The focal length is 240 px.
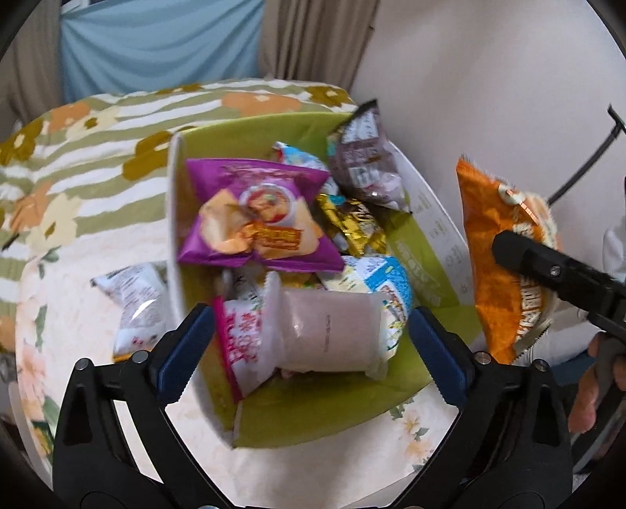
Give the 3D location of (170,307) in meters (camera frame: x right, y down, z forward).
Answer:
(-0.135, 0.064, 0.193)

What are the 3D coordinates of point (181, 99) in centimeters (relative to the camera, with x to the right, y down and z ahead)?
(-53.8, -57.8, 75.5)

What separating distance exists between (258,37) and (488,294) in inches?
51.71

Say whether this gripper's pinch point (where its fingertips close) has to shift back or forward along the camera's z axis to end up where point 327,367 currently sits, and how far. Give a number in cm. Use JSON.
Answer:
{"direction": "forward", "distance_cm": 4.0}

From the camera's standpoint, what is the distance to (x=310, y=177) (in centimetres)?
20.1

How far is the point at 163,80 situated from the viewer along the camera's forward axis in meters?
0.876

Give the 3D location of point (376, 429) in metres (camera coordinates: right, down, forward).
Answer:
(0.075, 0.219, 0.208)

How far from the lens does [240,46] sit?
914 millimetres

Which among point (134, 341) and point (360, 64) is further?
point (360, 64)

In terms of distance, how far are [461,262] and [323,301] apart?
0.141 meters

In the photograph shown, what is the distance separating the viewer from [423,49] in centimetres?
66.3

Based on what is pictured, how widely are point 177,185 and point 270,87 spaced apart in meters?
0.993

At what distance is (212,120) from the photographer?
71.6 cm

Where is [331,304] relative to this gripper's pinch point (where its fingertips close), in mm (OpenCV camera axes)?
(15, 15, 54)

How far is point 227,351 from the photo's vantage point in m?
0.183

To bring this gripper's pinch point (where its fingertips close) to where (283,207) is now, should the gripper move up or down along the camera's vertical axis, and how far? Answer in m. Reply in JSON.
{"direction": "up", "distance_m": 0.059}

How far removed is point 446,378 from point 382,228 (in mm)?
235

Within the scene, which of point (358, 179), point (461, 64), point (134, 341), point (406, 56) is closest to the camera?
point (134, 341)

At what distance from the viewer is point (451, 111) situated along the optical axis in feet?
2.168

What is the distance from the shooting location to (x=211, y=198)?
0.583 feet

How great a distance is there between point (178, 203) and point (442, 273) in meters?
0.266

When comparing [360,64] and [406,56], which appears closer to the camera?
[406,56]

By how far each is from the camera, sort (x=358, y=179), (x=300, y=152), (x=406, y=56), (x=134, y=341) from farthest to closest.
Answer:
(x=406, y=56)
(x=300, y=152)
(x=358, y=179)
(x=134, y=341)

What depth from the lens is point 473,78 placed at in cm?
52.4

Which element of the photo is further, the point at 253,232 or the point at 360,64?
the point at 360,64

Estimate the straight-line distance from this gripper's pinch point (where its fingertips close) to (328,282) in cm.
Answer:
8.7

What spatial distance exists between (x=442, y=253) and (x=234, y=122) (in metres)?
0.281
